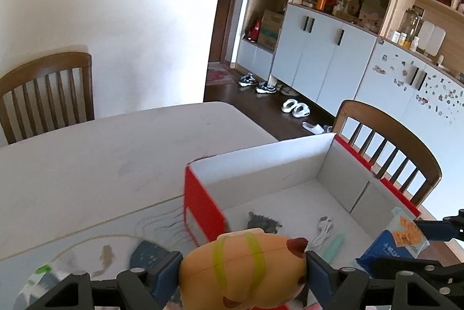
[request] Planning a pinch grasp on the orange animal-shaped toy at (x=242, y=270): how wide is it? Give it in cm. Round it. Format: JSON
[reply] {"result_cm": 4}
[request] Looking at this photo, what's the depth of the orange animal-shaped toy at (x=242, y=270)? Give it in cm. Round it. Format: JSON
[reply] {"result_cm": 11}
